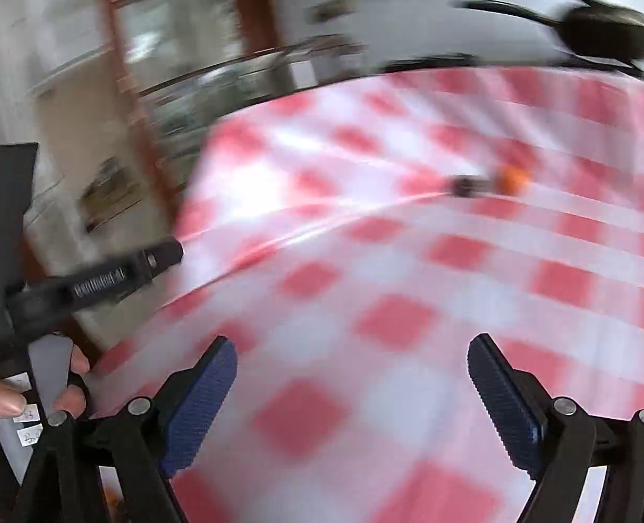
Prompt: How much further away from here is the orange fruit located at <513, 178> than the surface at <488, 492>? Roughly is fine.
Response: About 25 cm.

Prompt: Using depth, how far is the orange fruit located at <513, 178> from the surface at <355, 220>? Roughly is fine.
Response: About 23 cm.

Prompt: Estimate the distance from the camera to the surface at <493, 263>. Roughly is fine.
Response: About 28 cm.

Prompt: I want to know how far the surface at <353, 254> is from the surface at <158, 130>. Roughly is fine.
Response: About 134 cm.

Prompt: What's the camera's distance to the surface at <158, 130>? Roughly is fine.
Response: About 127 cm.

Prompt: What's the camera depth reading for the surface at <612, 246>? Roughly is fine.
Response: About 24 cm.

Prompt: Checking: how far is the surface at <353, 254> from my camera right now? Roughly is fine.
Response: About 36 cm.

Prompt: In this picture, how far from the camera is the surface at <355, 220>? Roughly is fine.
Response: About 42 cm.

